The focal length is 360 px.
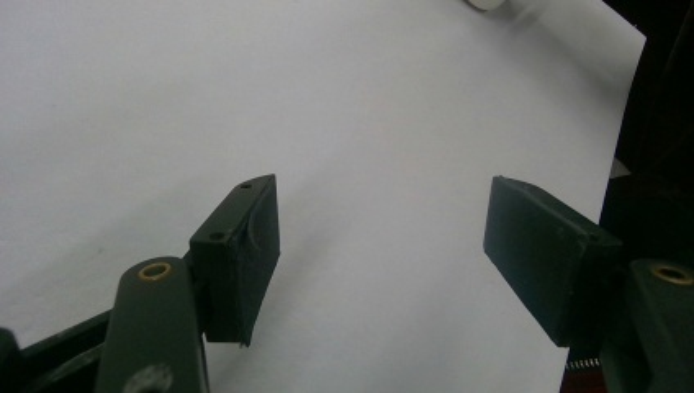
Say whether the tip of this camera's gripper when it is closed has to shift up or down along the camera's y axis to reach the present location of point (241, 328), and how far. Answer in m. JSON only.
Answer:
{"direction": "down", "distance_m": 0.022}

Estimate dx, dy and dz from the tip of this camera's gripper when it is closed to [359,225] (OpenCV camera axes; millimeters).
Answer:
(-4, 7, 56)

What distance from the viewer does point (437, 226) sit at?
185mm

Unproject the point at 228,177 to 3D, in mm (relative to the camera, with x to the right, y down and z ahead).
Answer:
(-52, -8, 156)

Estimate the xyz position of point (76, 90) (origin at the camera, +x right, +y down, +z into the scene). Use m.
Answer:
(-0.114, -0.045, 0.149)

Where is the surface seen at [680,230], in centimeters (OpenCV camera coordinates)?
(24.8, 2.5, 26.0)

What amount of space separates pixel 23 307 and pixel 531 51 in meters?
0.376

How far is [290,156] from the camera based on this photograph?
6.81 inches

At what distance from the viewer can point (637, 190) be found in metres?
0.290

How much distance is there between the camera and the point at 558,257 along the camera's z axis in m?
0.077

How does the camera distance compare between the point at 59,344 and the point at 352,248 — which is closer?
the point at 59,344

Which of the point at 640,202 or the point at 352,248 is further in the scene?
the point at 640,202

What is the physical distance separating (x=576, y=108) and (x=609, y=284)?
0.931 ft

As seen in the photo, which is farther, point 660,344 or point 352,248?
point 352,248

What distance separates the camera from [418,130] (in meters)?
0.215

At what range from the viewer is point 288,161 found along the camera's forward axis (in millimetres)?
171

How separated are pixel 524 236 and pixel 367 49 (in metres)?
0.181

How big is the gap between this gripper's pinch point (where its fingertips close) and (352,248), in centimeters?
5.3

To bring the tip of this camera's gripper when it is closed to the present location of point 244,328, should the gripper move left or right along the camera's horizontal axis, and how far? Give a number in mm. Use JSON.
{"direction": "left", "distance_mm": 32}

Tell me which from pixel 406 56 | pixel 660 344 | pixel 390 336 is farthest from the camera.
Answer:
pixel 406 56

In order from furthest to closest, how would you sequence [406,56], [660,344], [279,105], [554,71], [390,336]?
[554,71]
[406,56]
[279,105]
[390,336]
[660,344]

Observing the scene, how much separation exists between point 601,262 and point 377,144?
0.137m

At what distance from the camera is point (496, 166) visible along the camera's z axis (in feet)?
0.739

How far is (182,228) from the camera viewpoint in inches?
5.48

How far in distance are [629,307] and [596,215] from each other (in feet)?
0.704

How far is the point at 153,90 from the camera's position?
162 millimetres

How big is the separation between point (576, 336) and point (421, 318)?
0.087 metres
